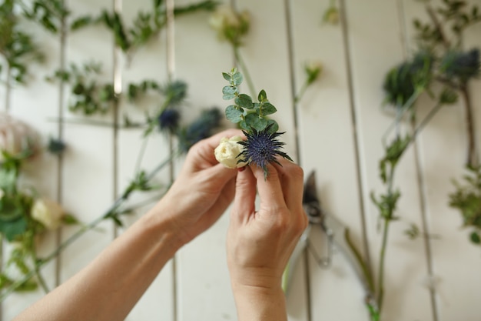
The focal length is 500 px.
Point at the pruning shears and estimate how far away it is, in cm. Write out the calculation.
Position in the image: (333, 242)
Endpoints: (304, 185), (373, 308)
Apparent size = √((373 − 304)² + (308 − 185)²) = 141 px
True size ≈ 18.0 cm
Distance = focal length × true size / apparent size = 500 × 18.0 / 141 = 63.8 cm
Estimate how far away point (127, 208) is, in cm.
63.6
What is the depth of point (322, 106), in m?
0.684
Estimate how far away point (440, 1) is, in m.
0.741
